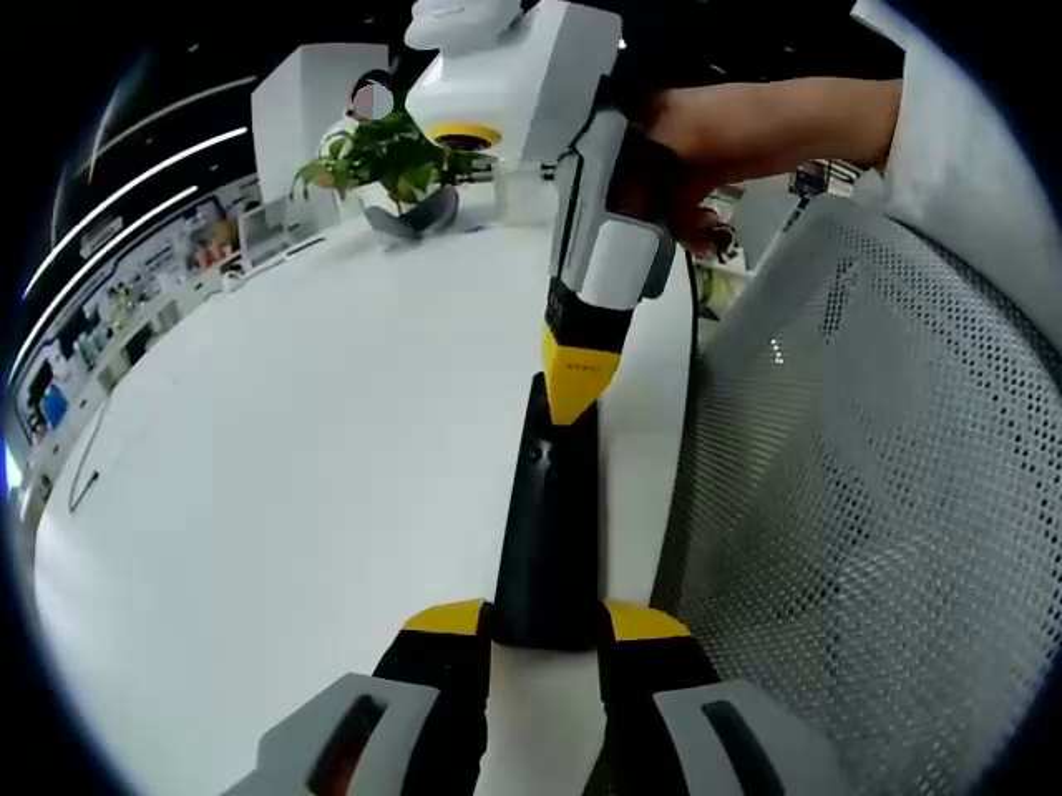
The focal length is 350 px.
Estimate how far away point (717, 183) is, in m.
0.105
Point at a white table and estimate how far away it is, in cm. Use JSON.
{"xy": [299, 431], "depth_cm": 19.7}
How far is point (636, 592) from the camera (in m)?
0.128
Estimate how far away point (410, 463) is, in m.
0.179
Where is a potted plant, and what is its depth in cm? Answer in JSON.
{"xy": [385, 158], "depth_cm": 43.4}
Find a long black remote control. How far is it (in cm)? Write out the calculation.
Pixel: (548, 498)
Edge pixels: (510, 509), (598, 517)
Size in the image = √((598 - 510)² + (517 - 509)²) = 88 px
True size ≈ 3.7 cm
Depth = focal length × true size / size in the image = 350 × 3.7 / 88 = 14.7 cm
